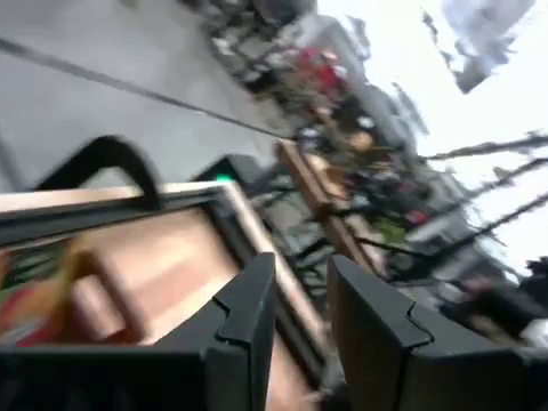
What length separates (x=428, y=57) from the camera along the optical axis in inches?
169.01

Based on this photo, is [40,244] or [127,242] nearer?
[40,244]

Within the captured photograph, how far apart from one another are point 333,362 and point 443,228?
2387 mm

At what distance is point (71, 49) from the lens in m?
2.139

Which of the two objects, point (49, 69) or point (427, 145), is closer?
point (49, 69)

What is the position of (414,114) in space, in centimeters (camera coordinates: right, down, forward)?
(170.0, -109.5, 445.5)

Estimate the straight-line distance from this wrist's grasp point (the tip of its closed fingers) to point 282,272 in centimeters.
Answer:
55.2

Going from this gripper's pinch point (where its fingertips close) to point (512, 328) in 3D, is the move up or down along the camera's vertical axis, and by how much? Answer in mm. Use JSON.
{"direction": "down", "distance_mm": 68}

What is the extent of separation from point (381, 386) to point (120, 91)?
2603 millimetres

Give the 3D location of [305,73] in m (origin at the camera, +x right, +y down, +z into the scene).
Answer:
(0.411, -1.732, 4.864)

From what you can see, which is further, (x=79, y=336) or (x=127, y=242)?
(x=127, y=242)

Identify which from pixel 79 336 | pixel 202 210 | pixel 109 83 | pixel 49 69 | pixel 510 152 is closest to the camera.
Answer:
pixel 79 336

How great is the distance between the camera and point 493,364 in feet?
0.131

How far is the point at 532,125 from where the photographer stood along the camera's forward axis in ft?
11.405

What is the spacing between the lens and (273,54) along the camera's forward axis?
192.85 inches

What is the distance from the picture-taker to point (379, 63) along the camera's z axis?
4.553 meters

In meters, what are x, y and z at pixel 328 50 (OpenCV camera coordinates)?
(0.694, -1.986, 4.747)

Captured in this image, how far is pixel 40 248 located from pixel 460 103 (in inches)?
182.89

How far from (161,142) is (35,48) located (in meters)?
0.824

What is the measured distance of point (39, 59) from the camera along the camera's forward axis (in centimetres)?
182.6

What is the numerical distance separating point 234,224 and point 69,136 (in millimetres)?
1461

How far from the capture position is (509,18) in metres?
3.641

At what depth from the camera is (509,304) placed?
0.256 m

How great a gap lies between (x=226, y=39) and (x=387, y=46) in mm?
2119

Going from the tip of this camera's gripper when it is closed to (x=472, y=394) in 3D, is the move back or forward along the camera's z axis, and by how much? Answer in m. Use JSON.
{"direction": "back", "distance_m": 0.066}

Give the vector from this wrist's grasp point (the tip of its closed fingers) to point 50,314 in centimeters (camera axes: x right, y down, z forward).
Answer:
(-14.7, 4.7, 11.5)

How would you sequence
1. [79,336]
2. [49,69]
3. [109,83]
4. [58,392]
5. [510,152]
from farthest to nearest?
[510,152] → [109,83] → [49,69] → [79,336] → [58,392]
